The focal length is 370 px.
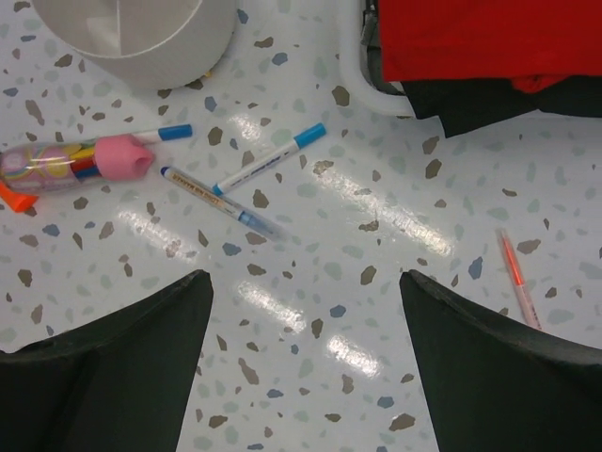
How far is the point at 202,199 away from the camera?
358 mm

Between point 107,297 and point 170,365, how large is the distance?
32.0 cm

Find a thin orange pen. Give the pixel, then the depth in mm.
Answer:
(517, 278), 344 mm

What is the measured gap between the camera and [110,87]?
1.225 ft

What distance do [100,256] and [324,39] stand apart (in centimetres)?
31.3

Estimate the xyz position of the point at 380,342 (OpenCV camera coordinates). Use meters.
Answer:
(0.070, 0.107, 0.359)

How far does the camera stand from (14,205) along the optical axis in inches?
14.51

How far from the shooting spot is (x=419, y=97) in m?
0.24

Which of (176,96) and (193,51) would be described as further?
(176,96)

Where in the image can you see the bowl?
(141, 38)

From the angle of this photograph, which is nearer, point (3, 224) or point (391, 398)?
point (391, 398)

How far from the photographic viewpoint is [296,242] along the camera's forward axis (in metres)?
0.36

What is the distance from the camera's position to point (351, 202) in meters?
0.36

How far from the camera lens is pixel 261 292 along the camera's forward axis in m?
0.37

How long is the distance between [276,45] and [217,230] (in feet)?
0.62

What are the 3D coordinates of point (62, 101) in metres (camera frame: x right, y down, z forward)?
(-0.253, -0.134, 0.377)

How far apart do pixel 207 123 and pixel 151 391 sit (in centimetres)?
31.8

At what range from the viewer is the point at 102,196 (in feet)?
1.23

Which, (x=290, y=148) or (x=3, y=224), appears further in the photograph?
(x=3, y=224)
